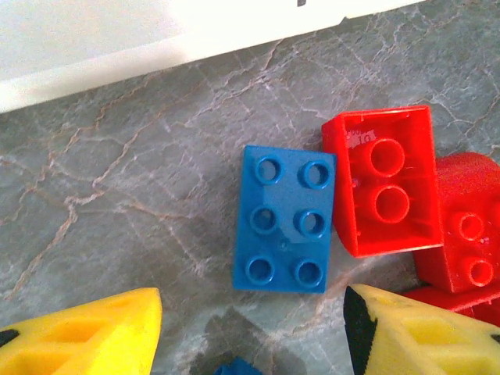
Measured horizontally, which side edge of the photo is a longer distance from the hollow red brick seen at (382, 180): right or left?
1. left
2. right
1.
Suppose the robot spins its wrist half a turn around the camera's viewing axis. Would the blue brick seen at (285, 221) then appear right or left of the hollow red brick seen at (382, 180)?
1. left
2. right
2.
